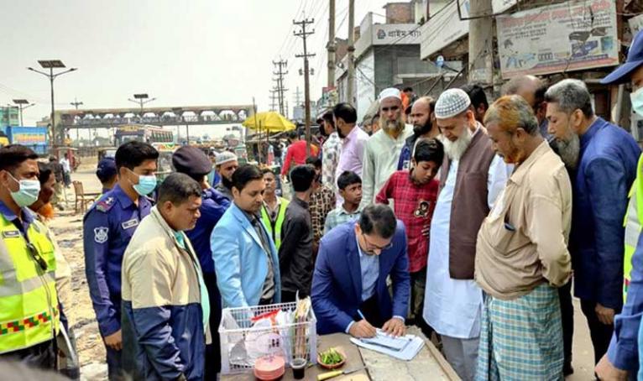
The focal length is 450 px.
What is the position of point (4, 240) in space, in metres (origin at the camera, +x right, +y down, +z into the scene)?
(-1.66, 0.26, 2.33)

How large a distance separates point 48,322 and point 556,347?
9.18 feet

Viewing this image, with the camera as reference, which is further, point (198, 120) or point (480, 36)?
point (198, 120)

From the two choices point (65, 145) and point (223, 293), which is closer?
point (223, 293)

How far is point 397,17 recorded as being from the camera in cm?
2978

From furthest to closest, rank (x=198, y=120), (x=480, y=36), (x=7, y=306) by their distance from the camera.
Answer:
(x=198, y=120) > (x=480, y=36) > (x=7, y=306)

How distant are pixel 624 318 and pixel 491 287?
2.51ft

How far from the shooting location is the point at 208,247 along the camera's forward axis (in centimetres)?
340

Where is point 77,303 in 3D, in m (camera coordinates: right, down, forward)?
(-3.57, 1.65, 6.54)

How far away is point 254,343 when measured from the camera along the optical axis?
6.94 feet

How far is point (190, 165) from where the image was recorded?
11.7 ft

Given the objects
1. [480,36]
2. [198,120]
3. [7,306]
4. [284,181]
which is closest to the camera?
[7,306]

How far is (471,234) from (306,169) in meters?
1.52

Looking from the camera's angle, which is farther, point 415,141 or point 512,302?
point 415,141

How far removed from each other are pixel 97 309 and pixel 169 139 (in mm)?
35807

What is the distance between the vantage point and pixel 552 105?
264cm

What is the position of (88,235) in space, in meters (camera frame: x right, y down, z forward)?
(-1.44, 0.28, 2.76)

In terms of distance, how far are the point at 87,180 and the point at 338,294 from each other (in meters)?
34.6

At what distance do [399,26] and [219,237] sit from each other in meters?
23.6

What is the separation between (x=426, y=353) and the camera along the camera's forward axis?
2.28 metres

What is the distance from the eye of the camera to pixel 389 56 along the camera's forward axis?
24672 mm

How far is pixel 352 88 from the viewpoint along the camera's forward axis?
17.2m

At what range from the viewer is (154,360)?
7.13ft
